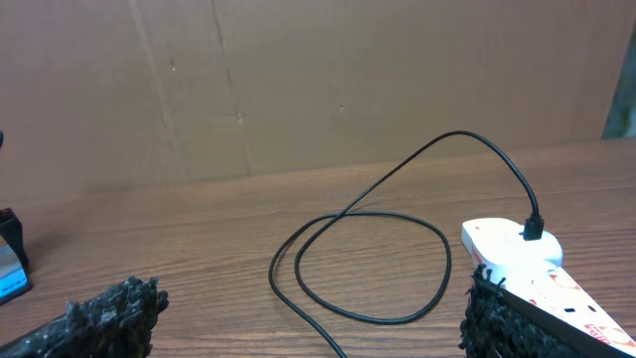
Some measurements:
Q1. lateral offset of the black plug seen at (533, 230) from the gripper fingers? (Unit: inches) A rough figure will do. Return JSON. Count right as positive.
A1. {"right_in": 8}

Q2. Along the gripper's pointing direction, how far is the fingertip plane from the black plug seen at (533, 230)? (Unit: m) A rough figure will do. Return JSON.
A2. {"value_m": 0.17}

